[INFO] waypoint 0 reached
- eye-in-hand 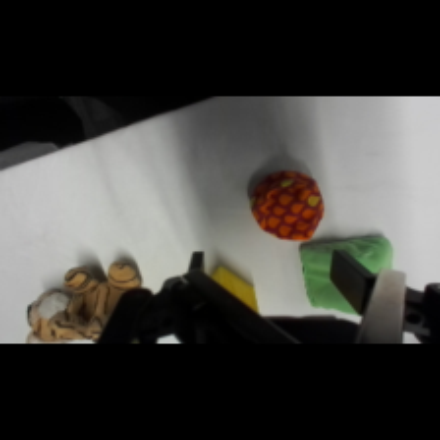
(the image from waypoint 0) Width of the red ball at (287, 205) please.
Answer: Looks like 0.069 meters.
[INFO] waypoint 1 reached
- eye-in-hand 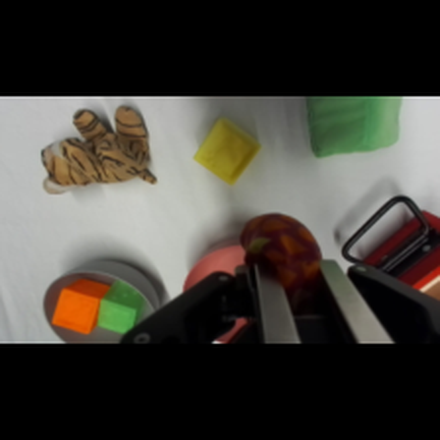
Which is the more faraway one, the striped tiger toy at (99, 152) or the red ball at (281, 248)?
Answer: Looks like the striped tiger toy.
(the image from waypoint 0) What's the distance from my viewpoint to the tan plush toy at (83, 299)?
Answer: I'd estimate 0.278 meters.
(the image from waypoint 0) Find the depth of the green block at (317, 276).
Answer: Estimated at 0.277 meters.
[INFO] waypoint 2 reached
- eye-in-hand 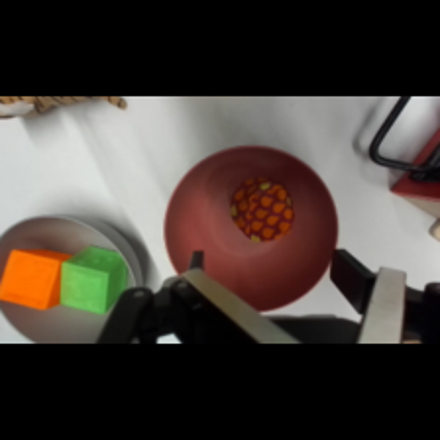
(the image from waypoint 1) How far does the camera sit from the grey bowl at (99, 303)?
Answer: Roughly 0.351 meters.
